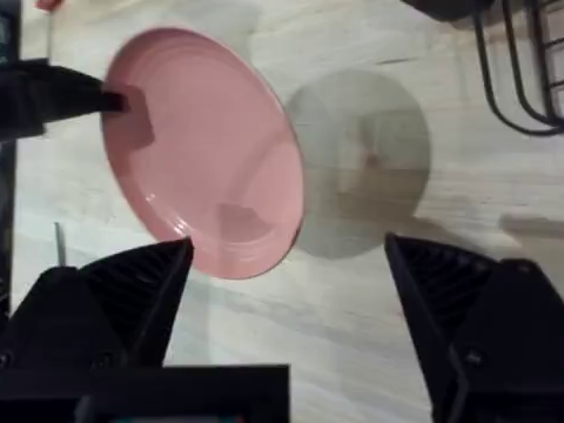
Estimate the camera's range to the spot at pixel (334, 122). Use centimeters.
39.5
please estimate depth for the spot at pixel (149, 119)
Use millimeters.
305
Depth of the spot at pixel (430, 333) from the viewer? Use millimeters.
136
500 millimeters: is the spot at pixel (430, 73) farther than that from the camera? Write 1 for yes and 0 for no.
0
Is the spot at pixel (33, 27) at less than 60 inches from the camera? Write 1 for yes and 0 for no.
1
